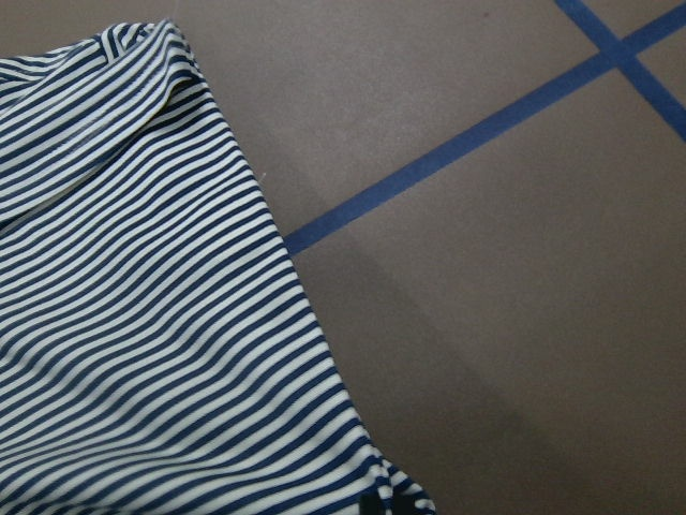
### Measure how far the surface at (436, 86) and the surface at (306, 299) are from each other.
12.0 cm.

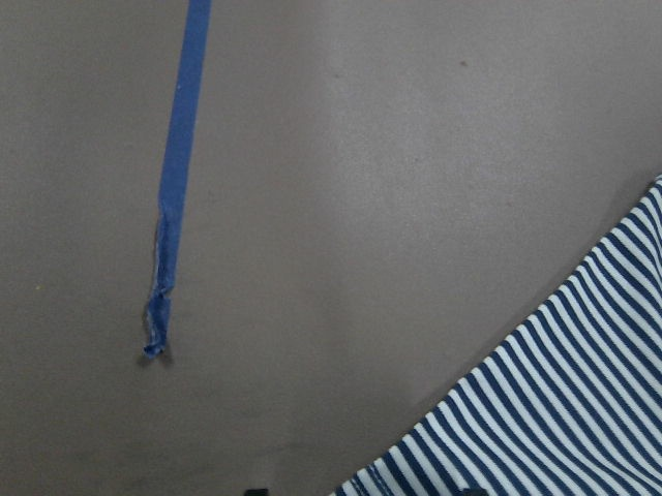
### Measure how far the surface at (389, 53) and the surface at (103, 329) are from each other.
16.6 cm.

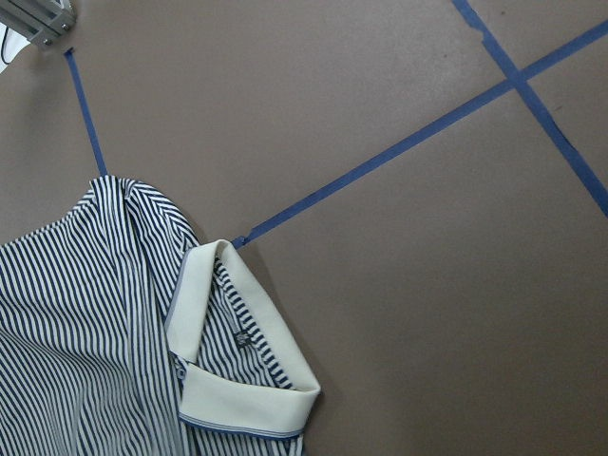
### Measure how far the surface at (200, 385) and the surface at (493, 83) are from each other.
35.8 cm.

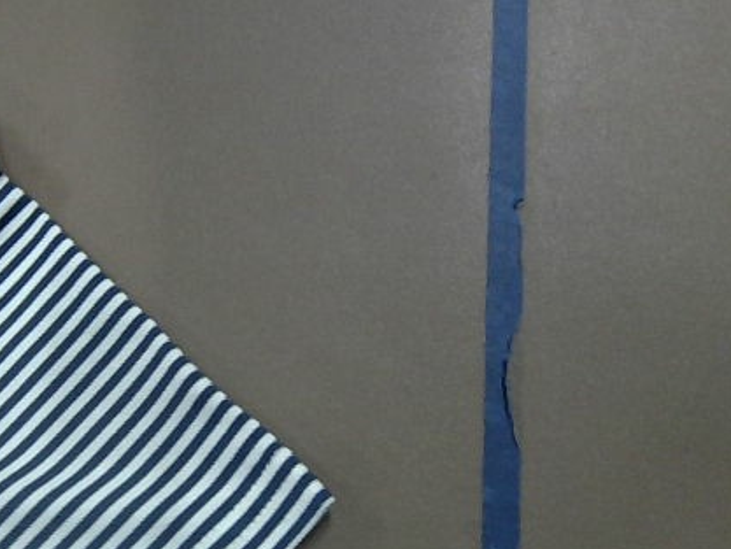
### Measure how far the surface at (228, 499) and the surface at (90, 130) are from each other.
12.3 cm.

